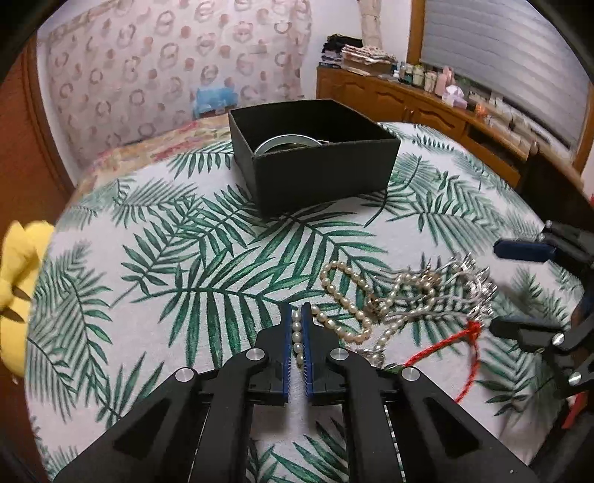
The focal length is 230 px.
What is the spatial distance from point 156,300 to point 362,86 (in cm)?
185.7

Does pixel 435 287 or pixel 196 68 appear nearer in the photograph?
pixel 435 287

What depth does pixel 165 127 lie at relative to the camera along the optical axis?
1.506 m

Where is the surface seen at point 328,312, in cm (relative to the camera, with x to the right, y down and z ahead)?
(1.9, 3.6, 13.3)

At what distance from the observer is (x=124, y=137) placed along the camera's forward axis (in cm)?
134.5

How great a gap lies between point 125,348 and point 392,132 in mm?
433

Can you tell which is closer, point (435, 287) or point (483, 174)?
point (435, 287)

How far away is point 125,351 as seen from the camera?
108 millimetres

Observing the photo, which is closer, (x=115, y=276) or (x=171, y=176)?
(x=115, y=276)

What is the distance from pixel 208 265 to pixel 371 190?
15.7 centimetres

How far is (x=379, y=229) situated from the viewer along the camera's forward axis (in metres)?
0.176

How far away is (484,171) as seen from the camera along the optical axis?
27.0 centimetres

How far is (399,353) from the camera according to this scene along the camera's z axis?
116 mm

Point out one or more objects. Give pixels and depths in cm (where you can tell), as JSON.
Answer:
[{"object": "red cord bracelet", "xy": [457, 346]}, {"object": "silver hair comb", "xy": [472, 286], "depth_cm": 13.5}, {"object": "black box", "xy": [323, 175], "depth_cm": 16.7}, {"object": "pearl bracelet", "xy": [343, 297]}, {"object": "pale bangle", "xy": [286, 140]}, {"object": "leaf-print tablecloth", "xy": [186, 268], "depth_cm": 15.1}]

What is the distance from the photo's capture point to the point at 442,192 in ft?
0.710

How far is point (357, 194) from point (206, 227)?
135 mm

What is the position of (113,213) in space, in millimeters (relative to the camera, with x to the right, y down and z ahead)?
(-204, -44, 190)

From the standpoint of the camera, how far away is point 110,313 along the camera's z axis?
12.3cm
